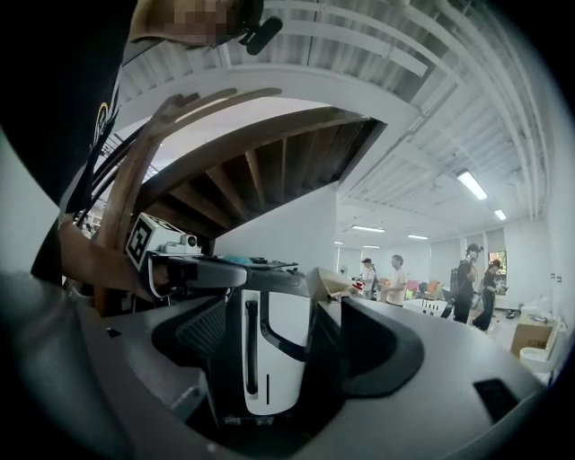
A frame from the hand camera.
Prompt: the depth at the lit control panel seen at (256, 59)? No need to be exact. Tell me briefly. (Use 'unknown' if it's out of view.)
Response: unknown

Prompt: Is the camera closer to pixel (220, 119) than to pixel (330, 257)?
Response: yes

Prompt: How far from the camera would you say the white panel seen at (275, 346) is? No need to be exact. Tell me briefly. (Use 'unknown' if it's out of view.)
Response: I'd estimate 51 cm.

